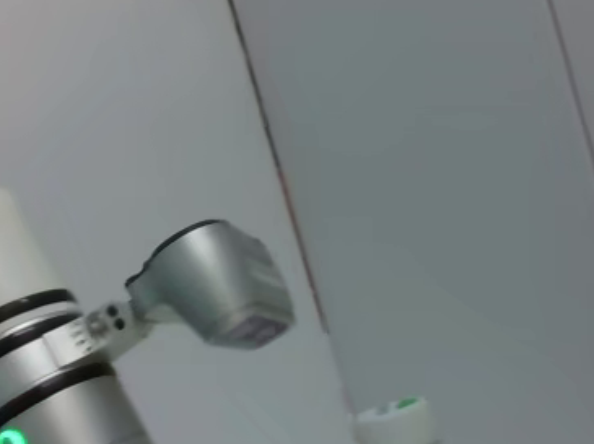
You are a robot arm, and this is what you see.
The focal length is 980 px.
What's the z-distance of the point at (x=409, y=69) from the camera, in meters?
About 0.753 m
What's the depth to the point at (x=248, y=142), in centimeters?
About 95.5 cm
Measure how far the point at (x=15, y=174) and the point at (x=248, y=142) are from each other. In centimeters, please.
About 22.0 cm
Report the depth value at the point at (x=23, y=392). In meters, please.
About 0.397 m
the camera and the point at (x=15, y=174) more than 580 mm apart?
Yes
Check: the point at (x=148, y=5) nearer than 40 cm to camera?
No
